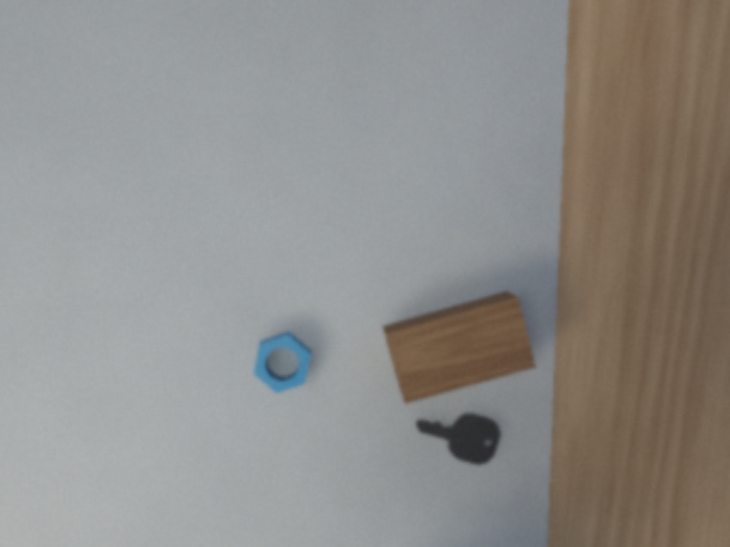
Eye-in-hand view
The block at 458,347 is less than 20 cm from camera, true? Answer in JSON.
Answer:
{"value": false}
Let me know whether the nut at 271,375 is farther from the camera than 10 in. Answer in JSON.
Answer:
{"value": true}
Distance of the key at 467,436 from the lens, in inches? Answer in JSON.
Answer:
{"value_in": 18.2}
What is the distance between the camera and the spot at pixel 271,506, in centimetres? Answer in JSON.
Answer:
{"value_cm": 46.3}
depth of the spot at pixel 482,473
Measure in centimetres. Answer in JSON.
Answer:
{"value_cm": 46.6}
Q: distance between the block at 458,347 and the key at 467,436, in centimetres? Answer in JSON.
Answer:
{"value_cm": 5.7}
